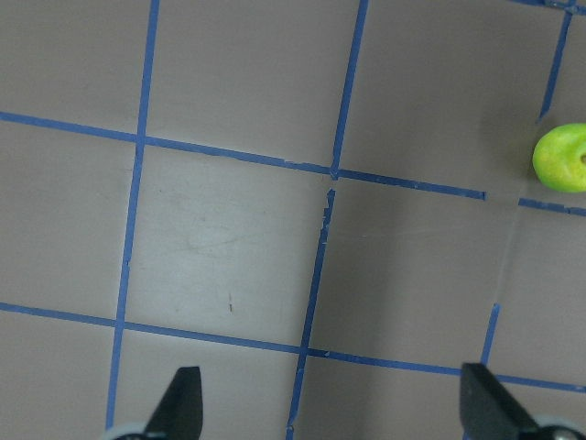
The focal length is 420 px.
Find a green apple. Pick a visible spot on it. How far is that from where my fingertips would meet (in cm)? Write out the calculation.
Where the fingertips would meet: pixel (328, 374), depth: about 16.0 cm
Green apple: pixel (560, 151), depth: about 46.9 cm
Forward = object depth - fingertip depth = 46.9 - 16.0 = 30.9 cm
Right of the fingertips: about 28.1 cm
Down from the fingertips: about -13.5 cm
Straight-line distance = sqrt(forward^2 + right^2 + down^2) = sqrt(30.9^2 + 28.1^2 + (-13.5)^2) = 43.9 cm
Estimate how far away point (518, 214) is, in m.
0.537
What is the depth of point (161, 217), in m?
0.529
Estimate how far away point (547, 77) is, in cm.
51.3
